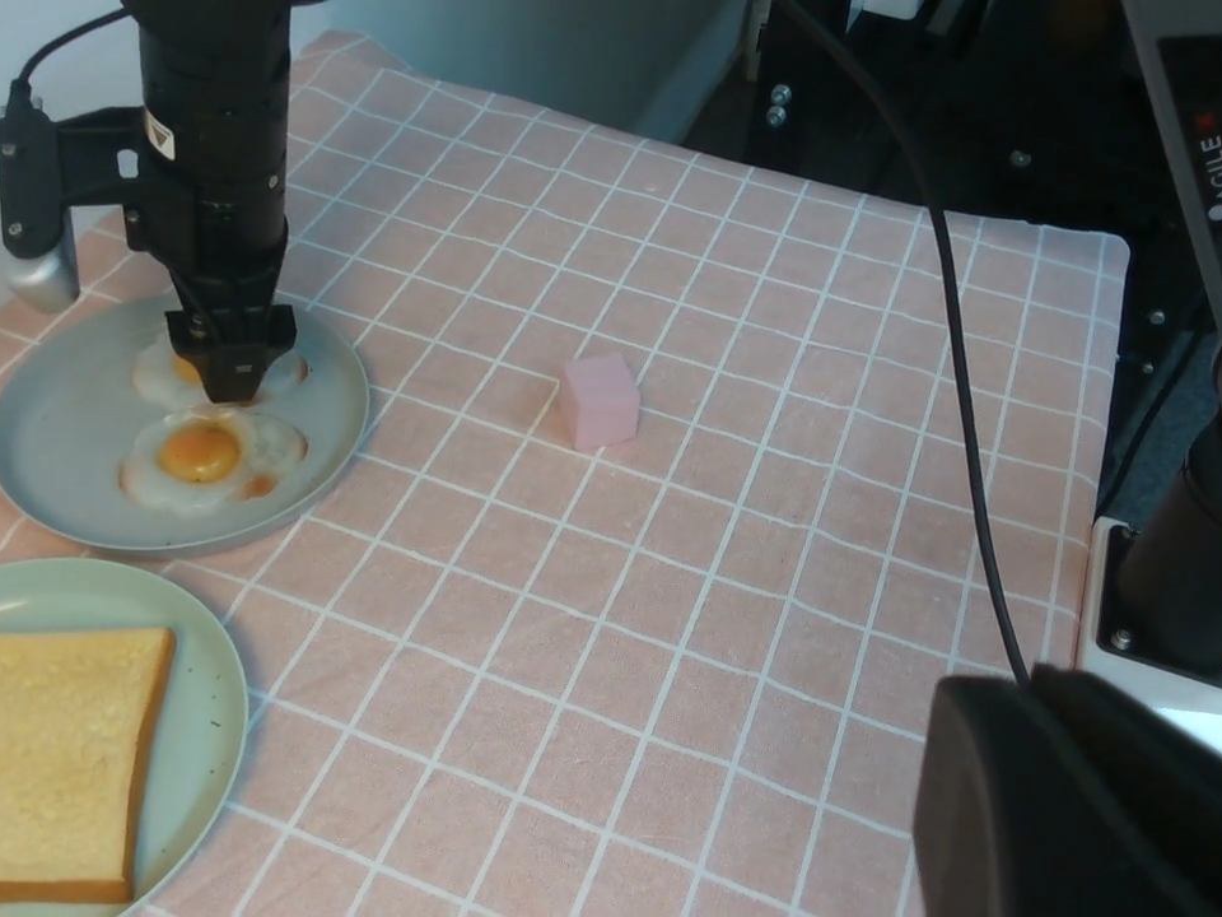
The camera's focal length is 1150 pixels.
Which of the pink cube at (598, 396) or the egg at (214, 454) does not have the other one to its right, from the camera's view? the pink cube
From the camera's view, which of left or right makes the statement 'the egg at (214, 454) lies to the ___ of the pink cube at (598, 396)' untrue? right
